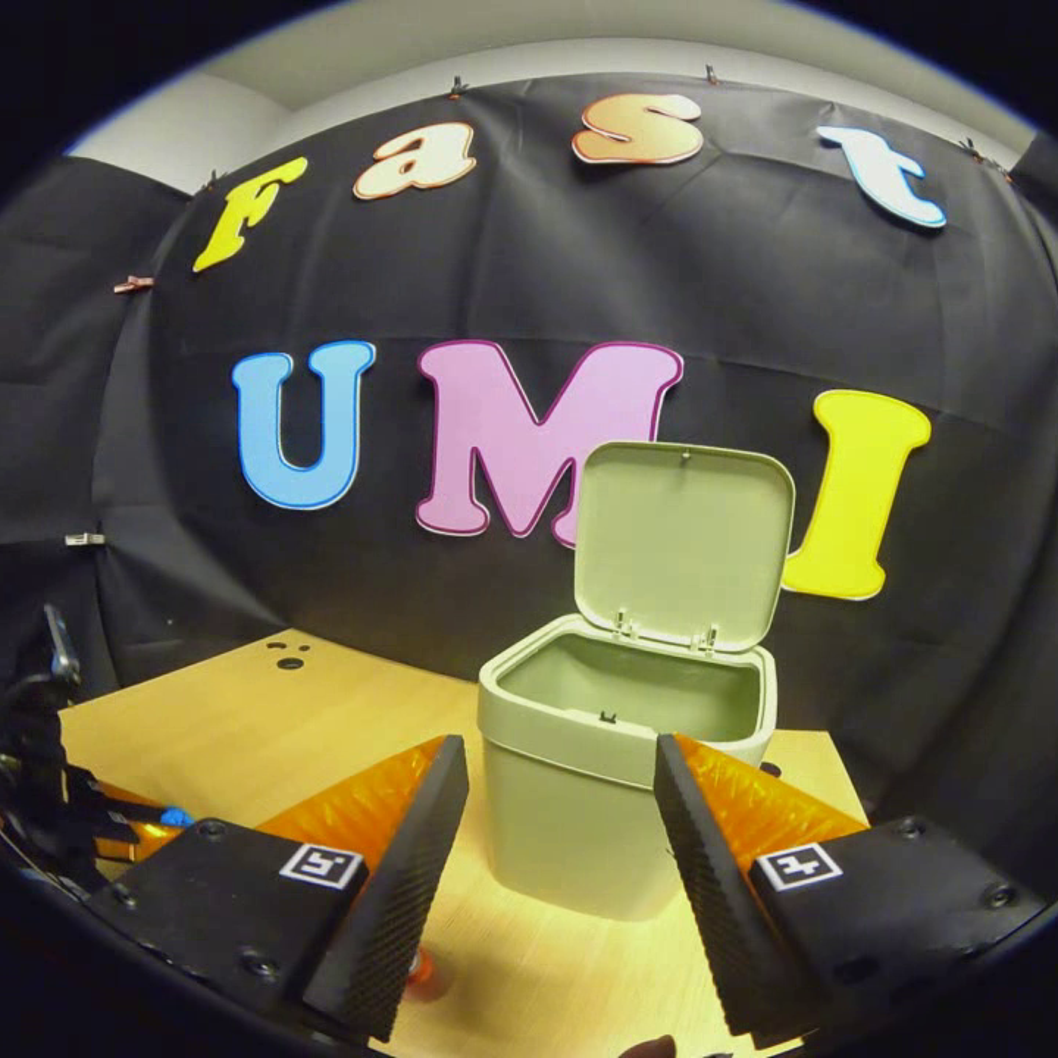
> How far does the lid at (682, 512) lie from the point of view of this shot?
40.3 centimeters.
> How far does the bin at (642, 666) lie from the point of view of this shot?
45.3 centimeters.
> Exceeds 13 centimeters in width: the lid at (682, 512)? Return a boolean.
True
